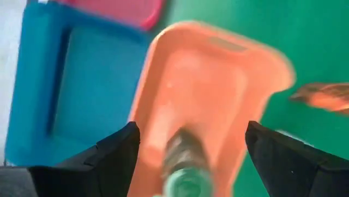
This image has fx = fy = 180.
Ignoring left-right and up-down, how far ahead of the fingers along the tool axis is the blue tray at (54, 93)? Answer: Approx. 144 millimeters.
how much do we shift the wrist sideways to center the fingers on the blue tray at (54, 93) Answer: About 186 millimeters left.
